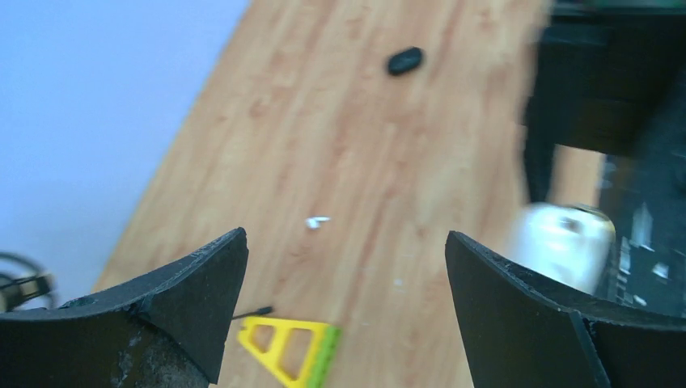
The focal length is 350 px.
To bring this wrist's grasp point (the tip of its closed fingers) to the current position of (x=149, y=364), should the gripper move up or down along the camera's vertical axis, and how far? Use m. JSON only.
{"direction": "down", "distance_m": 0.019}

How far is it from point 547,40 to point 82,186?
64.1 cm

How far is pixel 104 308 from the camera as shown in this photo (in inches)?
2.64

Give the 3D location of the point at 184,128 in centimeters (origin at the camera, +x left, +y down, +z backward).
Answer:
(31.9, -13.2, -67.2)

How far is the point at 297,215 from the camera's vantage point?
0.544 metres

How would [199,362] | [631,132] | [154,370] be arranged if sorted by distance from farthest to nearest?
[631,132] → [199,362] → [154,370]

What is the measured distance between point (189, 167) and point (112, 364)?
627 mm

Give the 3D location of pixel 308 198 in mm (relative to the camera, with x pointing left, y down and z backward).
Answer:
(64, 2, -551)

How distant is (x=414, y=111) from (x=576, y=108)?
423mm

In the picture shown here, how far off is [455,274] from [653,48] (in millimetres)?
115

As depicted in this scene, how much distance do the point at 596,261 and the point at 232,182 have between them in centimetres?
54.5

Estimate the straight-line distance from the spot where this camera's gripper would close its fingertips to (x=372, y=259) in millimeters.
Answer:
350

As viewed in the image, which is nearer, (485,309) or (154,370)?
(154,370)

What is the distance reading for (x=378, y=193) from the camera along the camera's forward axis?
52.4cm

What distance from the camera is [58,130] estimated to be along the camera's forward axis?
493mm

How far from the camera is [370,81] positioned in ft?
1.981

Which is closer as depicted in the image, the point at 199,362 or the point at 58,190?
the point at 199,362

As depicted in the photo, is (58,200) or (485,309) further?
(58,200)

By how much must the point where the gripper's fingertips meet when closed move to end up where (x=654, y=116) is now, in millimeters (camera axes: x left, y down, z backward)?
(-143, -55, -11)

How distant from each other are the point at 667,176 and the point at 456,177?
1.181ft

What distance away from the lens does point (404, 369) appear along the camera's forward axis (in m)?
0.430

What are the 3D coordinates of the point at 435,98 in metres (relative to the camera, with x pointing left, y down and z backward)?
(-0.138, -0.159, -0.559)

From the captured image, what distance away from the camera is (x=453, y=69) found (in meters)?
0.570

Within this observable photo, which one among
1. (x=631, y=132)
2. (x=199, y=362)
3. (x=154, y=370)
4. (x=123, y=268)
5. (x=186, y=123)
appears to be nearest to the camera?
(x=154, y=370)

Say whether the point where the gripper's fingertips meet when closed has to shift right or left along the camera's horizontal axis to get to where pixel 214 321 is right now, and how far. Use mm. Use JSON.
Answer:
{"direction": "left", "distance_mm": 42}

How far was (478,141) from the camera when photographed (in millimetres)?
514

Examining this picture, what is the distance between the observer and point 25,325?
46mm
